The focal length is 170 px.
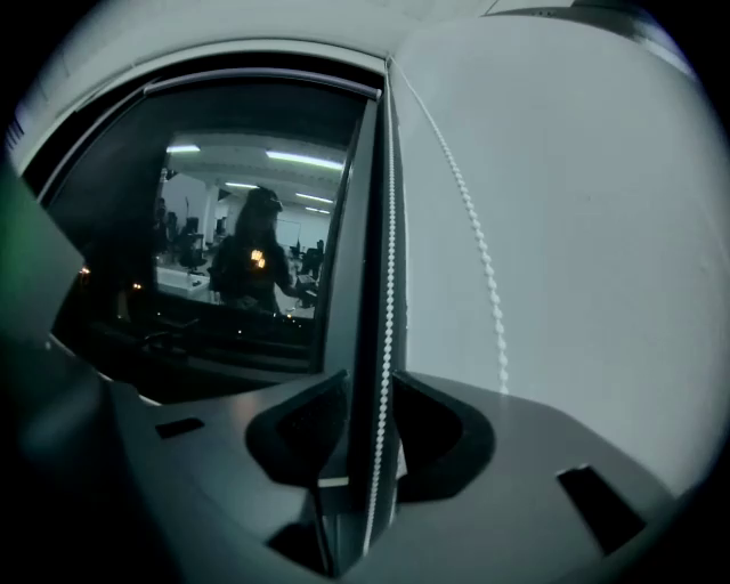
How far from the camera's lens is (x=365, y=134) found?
24.2 cm

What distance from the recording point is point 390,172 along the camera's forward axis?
0.648 feet

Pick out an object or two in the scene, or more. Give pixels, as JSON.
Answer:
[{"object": "person", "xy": [257, 264]}]
